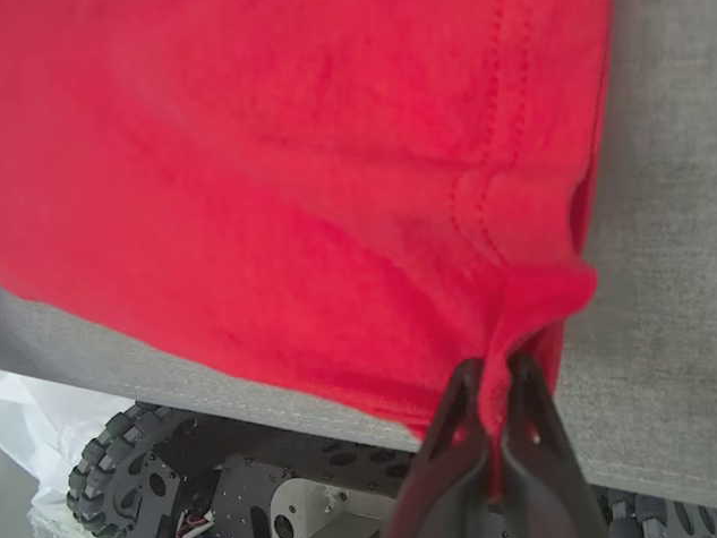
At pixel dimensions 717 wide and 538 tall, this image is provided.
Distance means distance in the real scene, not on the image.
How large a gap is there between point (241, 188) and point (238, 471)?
0.435m

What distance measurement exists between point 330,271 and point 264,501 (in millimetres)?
426

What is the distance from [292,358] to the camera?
0.495 ft

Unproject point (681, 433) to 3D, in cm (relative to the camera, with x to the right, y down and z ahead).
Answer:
(7.3, 3.7, 11.3)

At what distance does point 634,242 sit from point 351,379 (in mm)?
76

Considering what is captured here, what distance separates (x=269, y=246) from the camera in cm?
14.5

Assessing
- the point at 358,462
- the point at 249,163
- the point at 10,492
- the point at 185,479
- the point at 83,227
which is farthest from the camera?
the point at 10,492

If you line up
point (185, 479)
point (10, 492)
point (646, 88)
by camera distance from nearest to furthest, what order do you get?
1. point (646, 88)
2. point (185, 479)
3. point (10, 492)

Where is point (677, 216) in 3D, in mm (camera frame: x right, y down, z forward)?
(65, -12, 106)

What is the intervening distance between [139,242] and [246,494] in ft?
1.343

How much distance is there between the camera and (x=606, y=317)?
0.390ft

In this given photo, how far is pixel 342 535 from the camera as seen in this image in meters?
0.403

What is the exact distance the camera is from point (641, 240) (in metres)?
0.111

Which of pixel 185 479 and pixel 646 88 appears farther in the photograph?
pixel 185 479

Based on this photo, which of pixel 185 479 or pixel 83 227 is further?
pixel 185 479

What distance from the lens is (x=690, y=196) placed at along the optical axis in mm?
104

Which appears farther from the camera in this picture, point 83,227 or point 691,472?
point 83,227

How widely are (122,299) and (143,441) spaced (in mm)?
424

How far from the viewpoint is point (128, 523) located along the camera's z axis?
57.9cm

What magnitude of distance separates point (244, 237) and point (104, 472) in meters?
0.498

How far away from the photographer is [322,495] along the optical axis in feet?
1.484

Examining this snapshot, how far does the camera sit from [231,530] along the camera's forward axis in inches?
21.23

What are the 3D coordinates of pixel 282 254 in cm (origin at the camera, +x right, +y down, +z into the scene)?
(-1.8, -0.3, 14.3)
